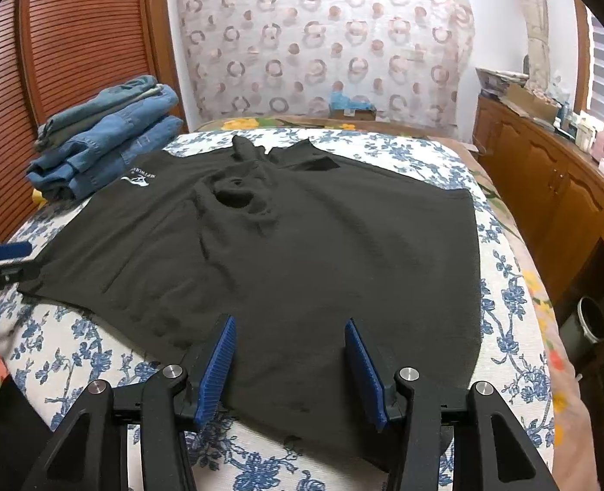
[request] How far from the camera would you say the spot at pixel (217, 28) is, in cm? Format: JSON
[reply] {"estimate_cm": 153.0}
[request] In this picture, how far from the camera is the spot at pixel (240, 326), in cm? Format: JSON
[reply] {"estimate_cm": 14.1}
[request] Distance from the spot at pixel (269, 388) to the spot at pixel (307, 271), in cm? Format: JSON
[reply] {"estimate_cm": 7.8}
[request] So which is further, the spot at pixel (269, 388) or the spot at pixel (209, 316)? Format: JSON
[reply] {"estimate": "spot at pixel (209, 316)"}
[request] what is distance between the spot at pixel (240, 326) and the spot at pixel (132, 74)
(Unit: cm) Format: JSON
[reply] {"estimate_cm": 138.2}
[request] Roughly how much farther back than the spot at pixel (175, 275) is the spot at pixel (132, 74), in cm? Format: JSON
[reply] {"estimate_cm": 71.7}
